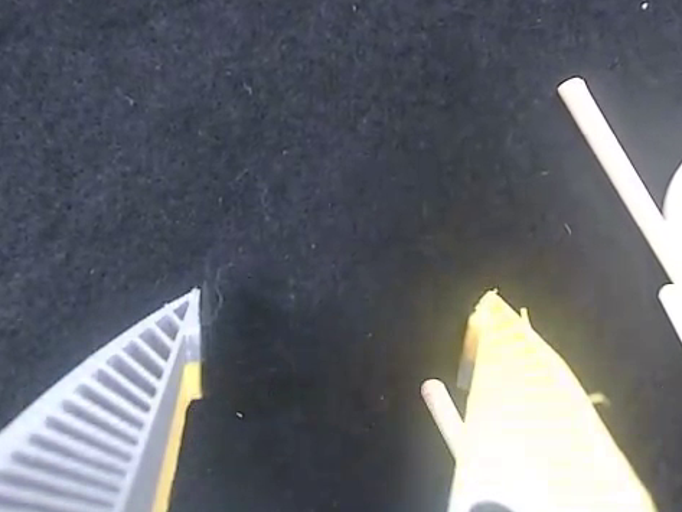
How much depth separates pixel (222,279) from pixel (583,270) (centimeters)?
approx. 2.9 cm
How much depth separates pixel (82,58) from pixel (377,499) (centimeters)?
approx. 2.7 cm
How much depth separates pixel (191,230) from pixel (651,378) (centimeters)?
approx. 4.0 cm
